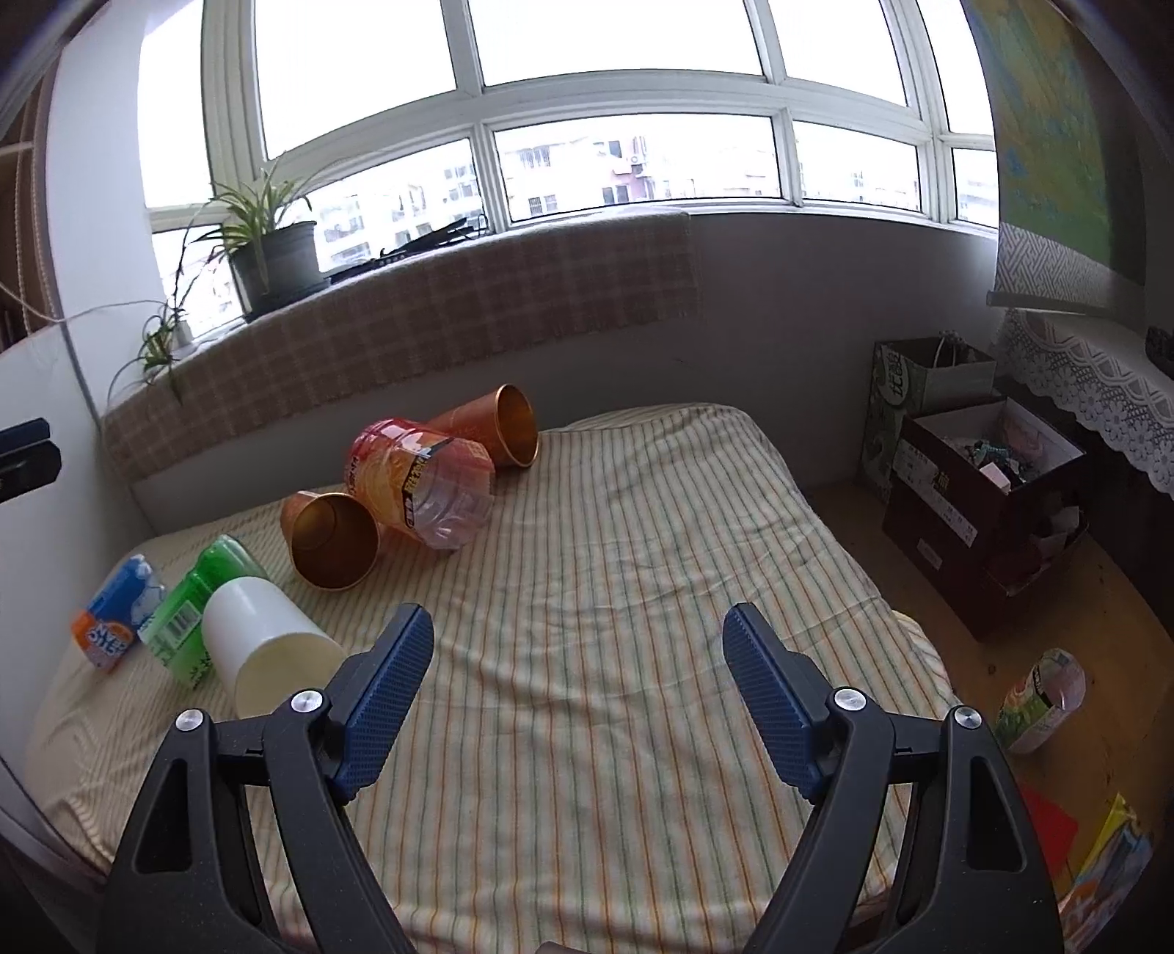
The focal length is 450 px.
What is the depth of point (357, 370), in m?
0.466
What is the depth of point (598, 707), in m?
0.194
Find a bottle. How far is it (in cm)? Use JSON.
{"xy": [425, 481], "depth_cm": 27.4}
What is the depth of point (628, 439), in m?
0.384
